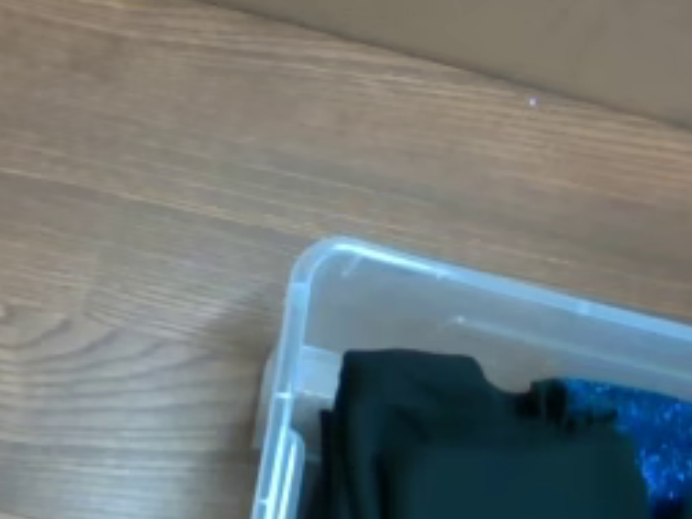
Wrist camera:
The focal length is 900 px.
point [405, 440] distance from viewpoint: 0.400 meters
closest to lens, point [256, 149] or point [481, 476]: point [481, 476]
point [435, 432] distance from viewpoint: 0.405 meters
